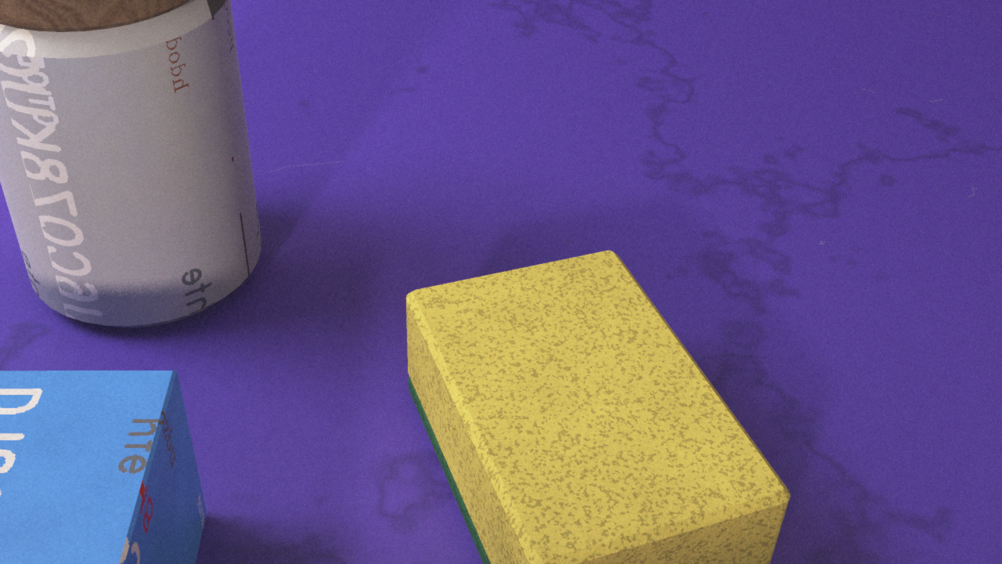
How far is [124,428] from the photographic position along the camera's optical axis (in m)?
0.253

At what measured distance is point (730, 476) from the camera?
26.8 centimetres

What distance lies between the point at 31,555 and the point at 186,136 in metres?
0.138

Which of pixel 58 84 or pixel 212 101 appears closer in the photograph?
pixel 58 84

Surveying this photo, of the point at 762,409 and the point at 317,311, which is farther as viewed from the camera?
the point at 317,311

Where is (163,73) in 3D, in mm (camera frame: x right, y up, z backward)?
(-93, 58, -306)

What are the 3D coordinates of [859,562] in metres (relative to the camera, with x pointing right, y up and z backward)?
(0.096, -0.075, -0.298)

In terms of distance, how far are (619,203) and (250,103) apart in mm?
166

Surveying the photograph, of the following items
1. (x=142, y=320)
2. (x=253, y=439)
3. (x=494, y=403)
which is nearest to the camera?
(x=494, y=403)

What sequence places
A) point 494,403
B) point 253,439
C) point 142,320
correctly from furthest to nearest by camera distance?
point 142,320, point 253,439, point 494,403

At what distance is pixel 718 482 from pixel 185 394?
165 mm

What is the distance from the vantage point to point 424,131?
461 millimetres

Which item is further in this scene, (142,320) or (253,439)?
(142,320)

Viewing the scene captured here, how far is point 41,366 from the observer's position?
0.345 metres

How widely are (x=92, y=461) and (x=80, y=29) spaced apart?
118 mm

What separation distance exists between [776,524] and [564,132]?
9.15 inches

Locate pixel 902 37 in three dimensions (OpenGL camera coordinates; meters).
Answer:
(0.197, 0.120, -0.543)

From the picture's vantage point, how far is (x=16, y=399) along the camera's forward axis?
10.17 inches

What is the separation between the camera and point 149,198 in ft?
1.069

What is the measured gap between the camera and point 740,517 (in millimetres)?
261

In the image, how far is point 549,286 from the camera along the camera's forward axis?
322 mm

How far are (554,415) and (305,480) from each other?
7.9 centimetres

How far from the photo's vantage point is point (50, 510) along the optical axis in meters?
0.234
